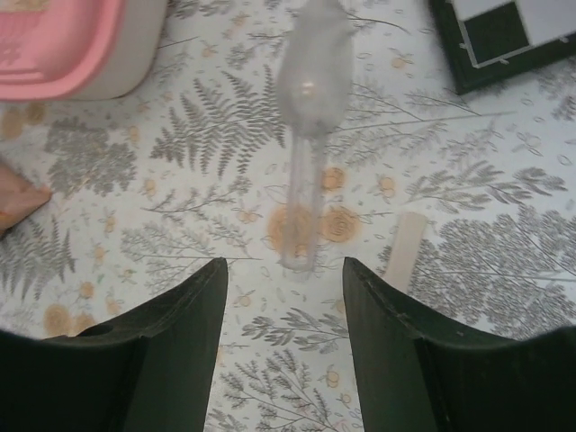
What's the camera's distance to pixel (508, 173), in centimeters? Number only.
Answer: 25.8
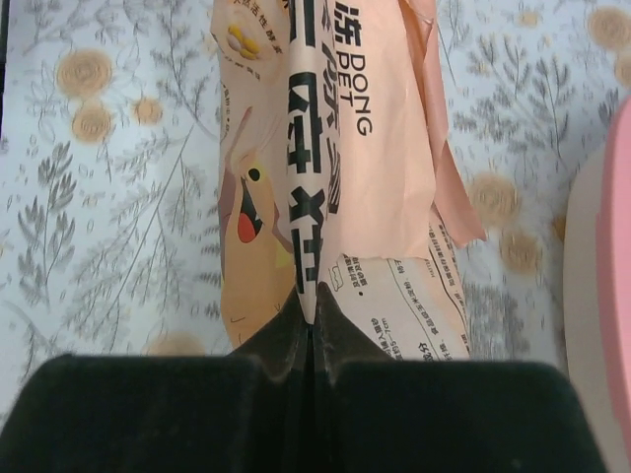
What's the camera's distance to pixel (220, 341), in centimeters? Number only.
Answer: 24.2
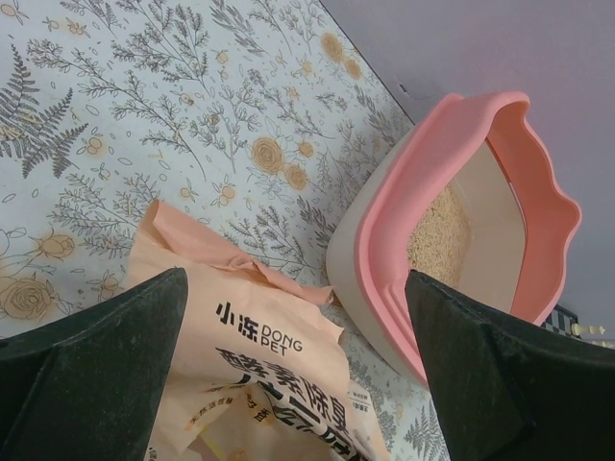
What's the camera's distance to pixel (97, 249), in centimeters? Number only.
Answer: 27.9
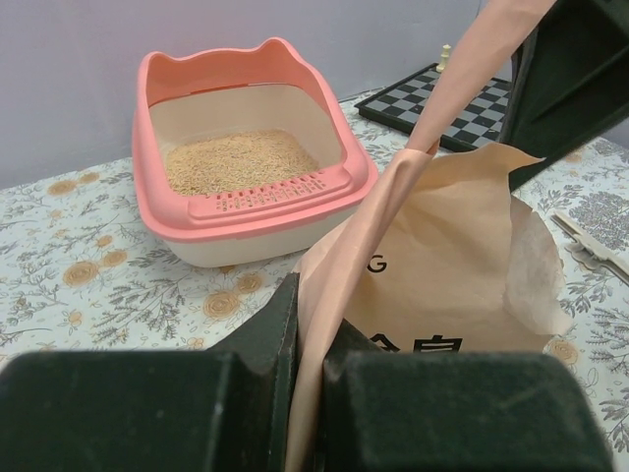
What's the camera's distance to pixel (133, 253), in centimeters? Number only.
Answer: 48.2
